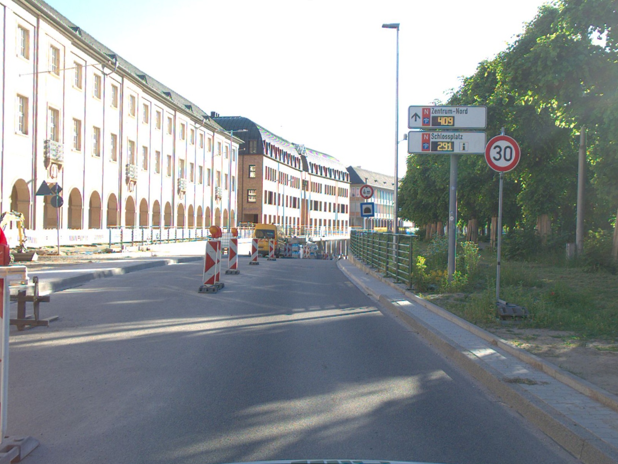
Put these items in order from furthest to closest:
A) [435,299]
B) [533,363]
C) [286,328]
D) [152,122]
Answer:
1. [152,122]
2. [435,299]
3. [286,328]
4. [533,363]

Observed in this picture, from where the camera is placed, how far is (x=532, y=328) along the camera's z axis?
908cm

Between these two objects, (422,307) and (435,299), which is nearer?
(422,307)

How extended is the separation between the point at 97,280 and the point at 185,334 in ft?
30.1

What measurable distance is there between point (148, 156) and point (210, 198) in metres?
21.1

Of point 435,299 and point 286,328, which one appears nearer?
point 286,328

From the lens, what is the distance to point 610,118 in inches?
656

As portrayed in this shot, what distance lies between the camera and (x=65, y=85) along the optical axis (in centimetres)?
3968

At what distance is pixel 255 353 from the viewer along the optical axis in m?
7.70

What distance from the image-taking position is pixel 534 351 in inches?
280

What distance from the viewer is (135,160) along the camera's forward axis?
5311 cm

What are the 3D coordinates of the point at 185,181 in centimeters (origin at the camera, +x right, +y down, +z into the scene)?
(-1322, -517, 6696)

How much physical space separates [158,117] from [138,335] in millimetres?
53926

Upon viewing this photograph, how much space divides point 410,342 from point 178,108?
5820cm

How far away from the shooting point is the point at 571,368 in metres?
6.21

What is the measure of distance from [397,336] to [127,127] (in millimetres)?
45754

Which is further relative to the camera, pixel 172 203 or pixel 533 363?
pixel 172 203

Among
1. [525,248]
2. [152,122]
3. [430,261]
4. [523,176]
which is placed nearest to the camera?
[430,261]

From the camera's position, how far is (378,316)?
11636mm

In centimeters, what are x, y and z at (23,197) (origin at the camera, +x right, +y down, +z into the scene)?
(-1637, -189, 3573)

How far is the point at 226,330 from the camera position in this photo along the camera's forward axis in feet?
30.8

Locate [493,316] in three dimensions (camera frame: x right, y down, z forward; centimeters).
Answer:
(285, 125, 965)

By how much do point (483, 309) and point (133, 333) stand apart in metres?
5.43
